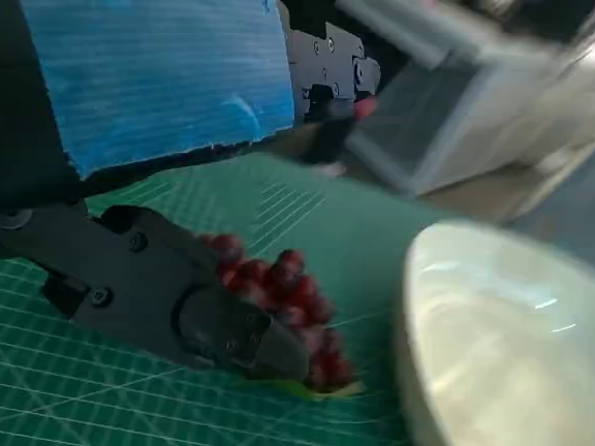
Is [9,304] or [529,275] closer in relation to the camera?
[9,304]

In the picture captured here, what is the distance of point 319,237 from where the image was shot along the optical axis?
0.343m

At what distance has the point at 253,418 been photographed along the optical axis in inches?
8.50

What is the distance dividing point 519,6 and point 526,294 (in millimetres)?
1906

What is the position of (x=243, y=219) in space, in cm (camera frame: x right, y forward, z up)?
(-4.4, 32.8, 0.3)

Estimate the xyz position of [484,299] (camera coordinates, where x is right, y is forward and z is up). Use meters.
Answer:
(0.161, 0.347, -0.066)

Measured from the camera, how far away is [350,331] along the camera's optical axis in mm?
281

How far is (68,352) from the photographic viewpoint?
0.210 meters

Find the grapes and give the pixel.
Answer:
(283, 297)

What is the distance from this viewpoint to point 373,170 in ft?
6.599

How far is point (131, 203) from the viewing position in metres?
0.297

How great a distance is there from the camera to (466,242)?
332 millimetres

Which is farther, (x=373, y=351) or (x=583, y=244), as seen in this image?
(x=583, y=244)

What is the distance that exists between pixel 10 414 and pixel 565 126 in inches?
117.71

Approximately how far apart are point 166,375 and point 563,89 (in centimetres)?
238.9

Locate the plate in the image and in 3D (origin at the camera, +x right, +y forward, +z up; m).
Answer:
(520, 350), at (0.175, 0.316, -0.101)

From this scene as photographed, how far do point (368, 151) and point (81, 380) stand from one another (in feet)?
6.302

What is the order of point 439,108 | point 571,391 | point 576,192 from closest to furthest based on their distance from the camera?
1. point 571,391
2. point 576,192
3. point 439,108

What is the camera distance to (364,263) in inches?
13.32
